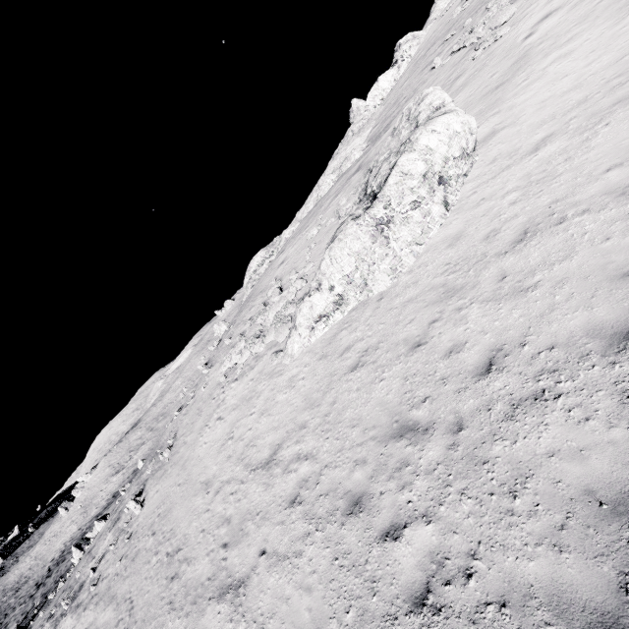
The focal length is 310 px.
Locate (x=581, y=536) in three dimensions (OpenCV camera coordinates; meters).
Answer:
(3.40, 2.82, 4.01)

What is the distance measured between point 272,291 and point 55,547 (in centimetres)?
8194

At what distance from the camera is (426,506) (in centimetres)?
568

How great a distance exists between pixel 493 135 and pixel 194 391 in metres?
21.8

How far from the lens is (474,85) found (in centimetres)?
1603

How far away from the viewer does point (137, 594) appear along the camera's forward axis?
11195 mm

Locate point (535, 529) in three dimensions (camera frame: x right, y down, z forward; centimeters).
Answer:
(307, 299, 438)

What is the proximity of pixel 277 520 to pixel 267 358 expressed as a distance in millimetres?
7891

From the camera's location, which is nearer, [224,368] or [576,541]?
[576,541]

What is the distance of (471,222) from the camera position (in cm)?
1040

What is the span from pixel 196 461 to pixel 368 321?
10.4 m

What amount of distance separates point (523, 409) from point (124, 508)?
2317 centimetres

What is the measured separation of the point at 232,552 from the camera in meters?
8.76

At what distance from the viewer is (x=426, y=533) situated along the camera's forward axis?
212 inches

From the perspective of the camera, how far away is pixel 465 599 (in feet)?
14.5

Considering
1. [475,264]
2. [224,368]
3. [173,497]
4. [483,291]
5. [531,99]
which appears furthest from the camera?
[224,368]

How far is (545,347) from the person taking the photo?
5988 millimetres

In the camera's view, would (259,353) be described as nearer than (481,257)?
No

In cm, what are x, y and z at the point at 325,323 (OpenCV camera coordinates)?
(46, 38, 1279)

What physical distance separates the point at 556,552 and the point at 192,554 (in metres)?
10.4

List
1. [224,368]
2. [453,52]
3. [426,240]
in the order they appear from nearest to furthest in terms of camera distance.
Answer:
[426,240]
[224,368]
[453,52]

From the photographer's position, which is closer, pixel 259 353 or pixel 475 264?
pixel 475 264

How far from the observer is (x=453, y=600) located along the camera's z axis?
4.52 m
